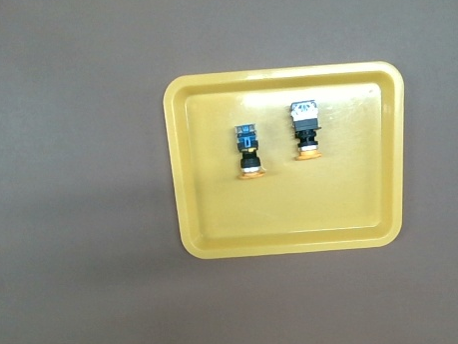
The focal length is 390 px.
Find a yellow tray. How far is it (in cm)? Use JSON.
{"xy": [207, 200], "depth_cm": 59.3}
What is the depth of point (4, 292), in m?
0.629
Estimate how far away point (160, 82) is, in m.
0.548
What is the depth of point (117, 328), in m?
0.645
